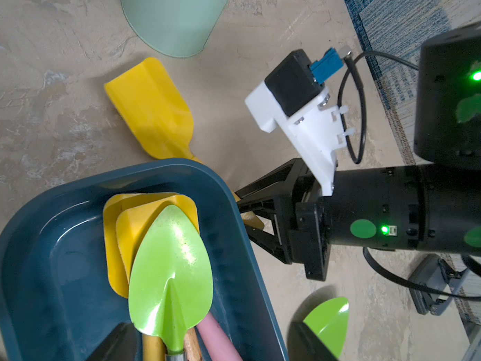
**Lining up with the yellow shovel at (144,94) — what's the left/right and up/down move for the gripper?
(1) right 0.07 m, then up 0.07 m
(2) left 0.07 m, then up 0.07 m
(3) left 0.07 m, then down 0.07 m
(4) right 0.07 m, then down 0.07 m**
(2) left 0.07 m, then up 0.07 m

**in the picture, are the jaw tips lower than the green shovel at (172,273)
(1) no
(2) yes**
(2) yes

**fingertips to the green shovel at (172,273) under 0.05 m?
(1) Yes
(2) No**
(2) No

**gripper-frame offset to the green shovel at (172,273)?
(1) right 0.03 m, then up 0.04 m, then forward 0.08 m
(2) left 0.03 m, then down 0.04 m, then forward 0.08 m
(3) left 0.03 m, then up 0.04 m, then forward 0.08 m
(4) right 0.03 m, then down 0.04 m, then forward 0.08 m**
(2) left 0.03 m, then down 0.04 m, then forward 0.08 m

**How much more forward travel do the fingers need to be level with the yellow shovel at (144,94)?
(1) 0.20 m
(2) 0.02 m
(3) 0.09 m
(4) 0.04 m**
(1) 0.20 m

